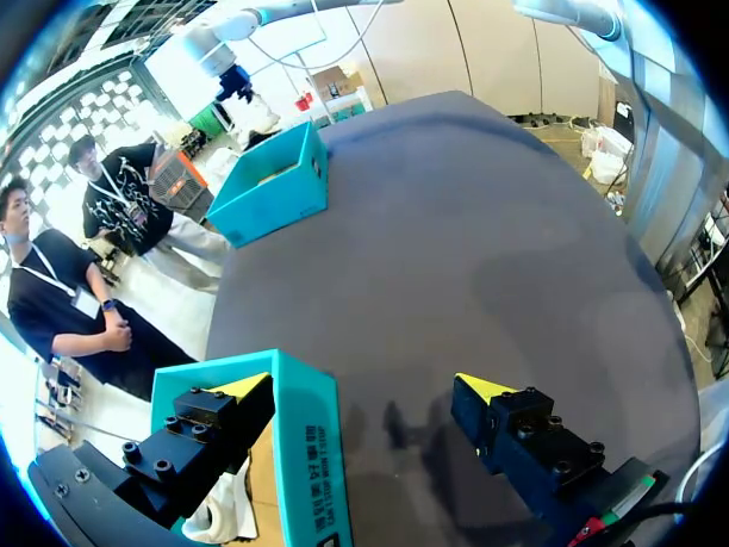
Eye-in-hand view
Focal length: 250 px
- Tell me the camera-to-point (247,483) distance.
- About 27.8 centimeters.
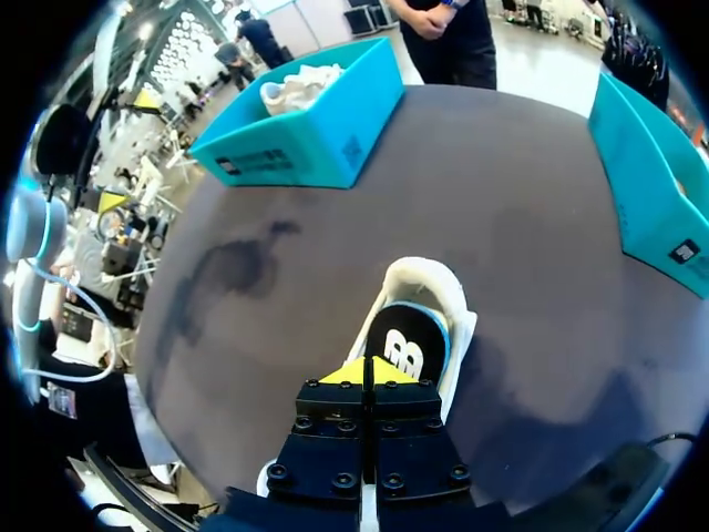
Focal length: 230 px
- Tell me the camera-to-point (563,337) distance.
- About 17.8 centimeters.
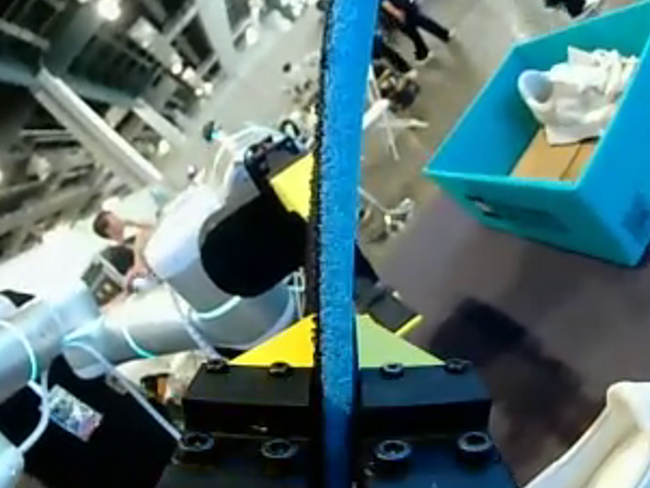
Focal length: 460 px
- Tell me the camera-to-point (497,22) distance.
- About 401.7 centimeters.
